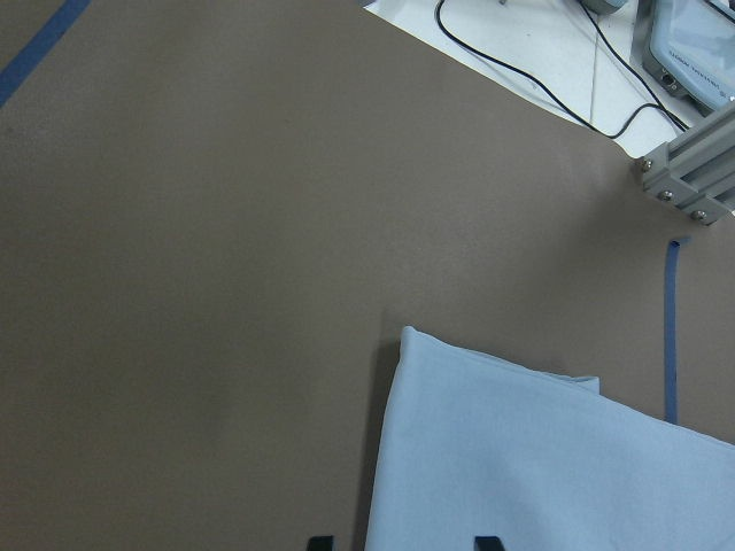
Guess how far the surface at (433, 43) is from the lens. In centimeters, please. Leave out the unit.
53.0
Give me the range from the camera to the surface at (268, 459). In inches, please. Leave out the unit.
8.9
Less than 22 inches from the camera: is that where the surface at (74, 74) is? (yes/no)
Yes
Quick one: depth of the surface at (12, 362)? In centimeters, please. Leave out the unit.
20.5
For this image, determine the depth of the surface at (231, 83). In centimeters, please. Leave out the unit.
29.1
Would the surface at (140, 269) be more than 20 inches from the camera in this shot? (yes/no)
No
